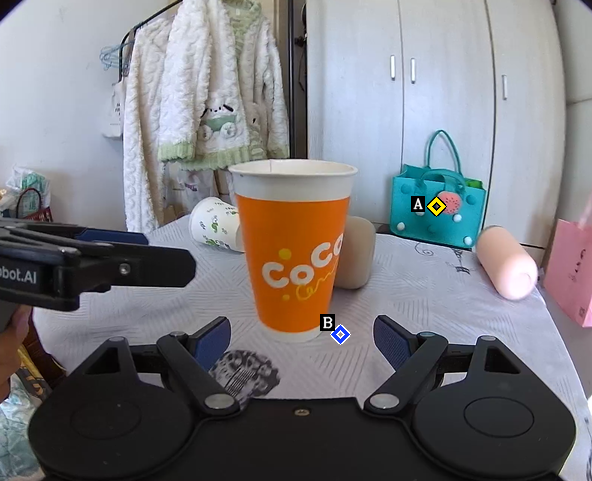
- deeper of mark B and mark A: Mark A
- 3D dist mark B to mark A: 0.688 metres
